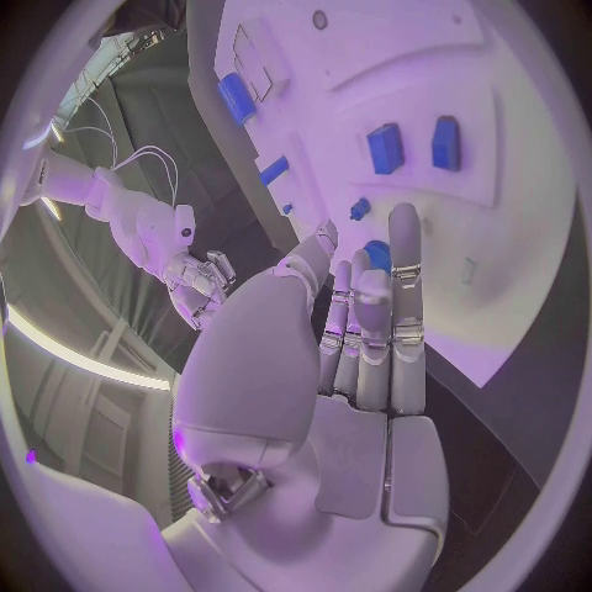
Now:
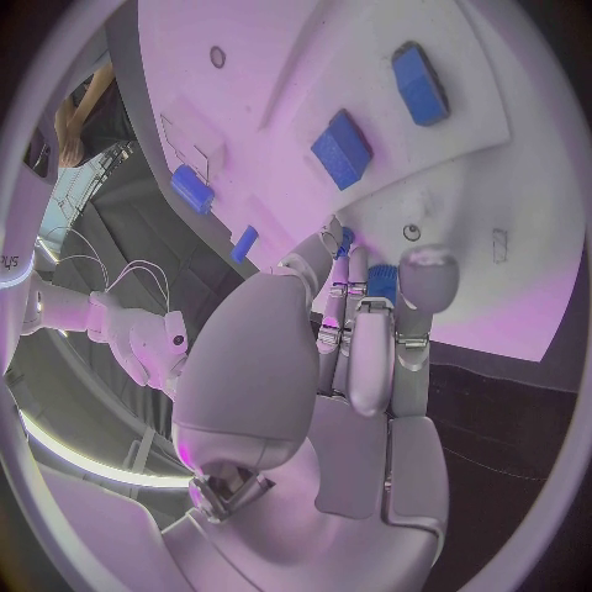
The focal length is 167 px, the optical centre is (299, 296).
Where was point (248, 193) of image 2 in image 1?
[293, 129]
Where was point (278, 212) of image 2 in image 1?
[314, 158]
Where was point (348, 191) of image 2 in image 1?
[380, 177]
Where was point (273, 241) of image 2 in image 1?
[299, 178]
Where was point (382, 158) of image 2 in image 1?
[409, 169]
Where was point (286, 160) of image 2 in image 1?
[340, 126]
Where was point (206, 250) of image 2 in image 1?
[216, 160]
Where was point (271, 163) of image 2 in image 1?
[326, 120]
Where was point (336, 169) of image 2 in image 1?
[377, 159]
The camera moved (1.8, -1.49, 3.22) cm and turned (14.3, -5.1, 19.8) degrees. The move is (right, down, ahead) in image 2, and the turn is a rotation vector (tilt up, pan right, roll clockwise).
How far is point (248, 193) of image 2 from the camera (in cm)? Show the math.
In image 1: (293, 129)
Lens distortion: too large to triangulate
Depth ≈ 15.9 cm
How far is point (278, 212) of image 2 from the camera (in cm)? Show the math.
In image 1: (314, 158)
Lens distortion: too large to triangulate
Depth ≈ 15.6 cm
